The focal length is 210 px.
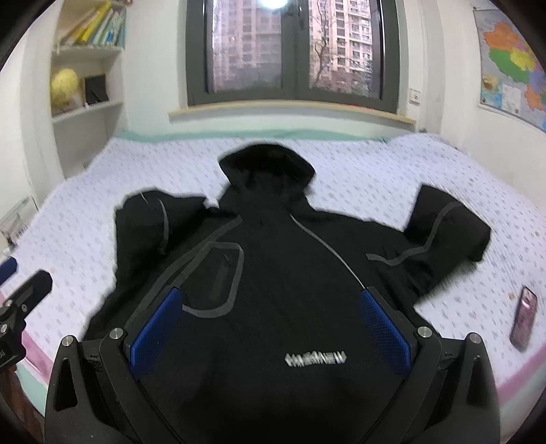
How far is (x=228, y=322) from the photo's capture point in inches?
10.01

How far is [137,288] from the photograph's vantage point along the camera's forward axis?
27.6 cm

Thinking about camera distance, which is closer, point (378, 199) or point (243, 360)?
point (243, 360)

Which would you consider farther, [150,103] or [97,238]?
[150,103]

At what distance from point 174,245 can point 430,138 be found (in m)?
1.120

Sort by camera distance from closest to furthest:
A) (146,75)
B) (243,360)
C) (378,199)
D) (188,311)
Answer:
1. (243,360)
2. (188,311)
3. (378,199)
4. (146,75)

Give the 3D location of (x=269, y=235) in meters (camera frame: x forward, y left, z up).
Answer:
(0.414, 0.010, -0.016)

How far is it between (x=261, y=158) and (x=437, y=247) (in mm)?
496

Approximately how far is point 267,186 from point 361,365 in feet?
1.582

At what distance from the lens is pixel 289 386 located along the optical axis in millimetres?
185

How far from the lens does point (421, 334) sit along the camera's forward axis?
0.062 m

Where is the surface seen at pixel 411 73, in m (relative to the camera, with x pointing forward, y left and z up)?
(0.739, -0.765, 0.854)

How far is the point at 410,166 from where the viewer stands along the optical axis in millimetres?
711

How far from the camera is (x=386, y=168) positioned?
0.722m

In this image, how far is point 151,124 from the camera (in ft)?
3.044

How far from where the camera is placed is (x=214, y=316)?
0.260m

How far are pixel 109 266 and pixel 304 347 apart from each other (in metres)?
0.409

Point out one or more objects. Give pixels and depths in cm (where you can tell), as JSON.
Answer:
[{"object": "hood", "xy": [270, 164], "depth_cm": 59.2}, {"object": "black jacket", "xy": [273, 273], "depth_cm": 33.5}, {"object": "small white logo", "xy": [316, 359], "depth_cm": 21.4}, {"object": "phone", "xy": [524, 318]}]
